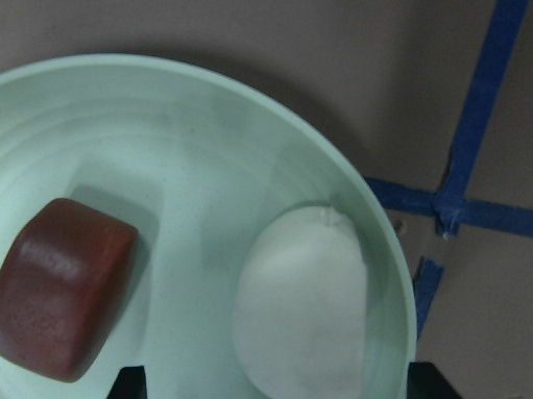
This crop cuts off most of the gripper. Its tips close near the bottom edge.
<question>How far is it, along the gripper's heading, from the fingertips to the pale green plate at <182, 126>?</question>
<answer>Around 2cm.</answer>
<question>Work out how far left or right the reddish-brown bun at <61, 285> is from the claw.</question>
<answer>Left 7cm.</answer>
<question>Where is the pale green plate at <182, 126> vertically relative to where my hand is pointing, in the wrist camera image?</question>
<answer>Up 9cm.</answer>
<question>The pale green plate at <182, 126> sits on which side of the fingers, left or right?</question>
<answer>Left.</answer>
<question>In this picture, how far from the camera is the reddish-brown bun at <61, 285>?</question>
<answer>Around 15cm.</answer>
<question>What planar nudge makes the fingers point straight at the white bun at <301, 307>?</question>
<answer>Right 1cm, up 3cm.</answer>
